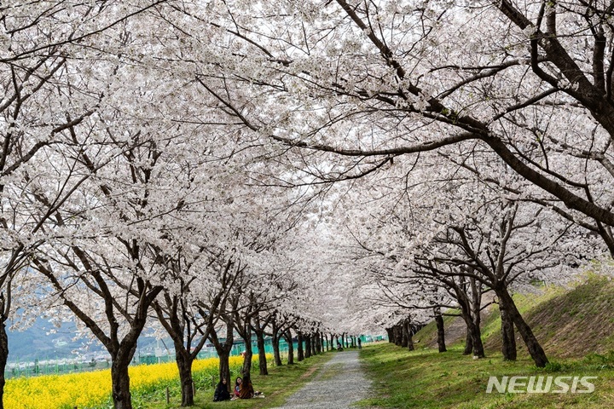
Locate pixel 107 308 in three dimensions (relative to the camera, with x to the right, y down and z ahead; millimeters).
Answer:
(-4282, 2237, 11078)

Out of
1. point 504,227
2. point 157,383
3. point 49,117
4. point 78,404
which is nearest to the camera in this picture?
point 49,117

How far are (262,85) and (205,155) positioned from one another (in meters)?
1.79

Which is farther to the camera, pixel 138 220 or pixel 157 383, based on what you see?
pixel 157 383

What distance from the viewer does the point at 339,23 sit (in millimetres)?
6402

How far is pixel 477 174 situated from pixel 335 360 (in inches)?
1608

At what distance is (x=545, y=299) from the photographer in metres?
27.9

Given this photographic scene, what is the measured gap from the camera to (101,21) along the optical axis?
6.36 meters

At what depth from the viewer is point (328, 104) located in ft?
20.9

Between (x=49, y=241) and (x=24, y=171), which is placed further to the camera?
(x=24, y=171)

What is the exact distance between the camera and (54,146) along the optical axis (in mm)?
9602

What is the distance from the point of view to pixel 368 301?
108 ft

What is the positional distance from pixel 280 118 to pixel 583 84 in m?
3.63

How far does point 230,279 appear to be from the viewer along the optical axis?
17875 mm

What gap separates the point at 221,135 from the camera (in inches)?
317

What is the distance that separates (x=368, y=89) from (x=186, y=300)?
12.0 m

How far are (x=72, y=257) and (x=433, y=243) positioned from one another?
11181 millimetres

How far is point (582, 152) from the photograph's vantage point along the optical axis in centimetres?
907

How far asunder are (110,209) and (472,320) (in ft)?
53.4

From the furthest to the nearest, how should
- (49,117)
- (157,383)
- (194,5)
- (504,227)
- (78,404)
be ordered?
1. (157,383)
2. (78,404)
3. (504,227)
4. (49,117)
5. (194,5)

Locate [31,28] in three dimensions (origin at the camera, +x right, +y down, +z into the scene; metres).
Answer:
(-4.16, -2.65, 7.79)

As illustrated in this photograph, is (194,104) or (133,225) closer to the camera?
(194,104)

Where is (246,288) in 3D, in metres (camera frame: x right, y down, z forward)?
(-2.49, 3.48, 21.41)
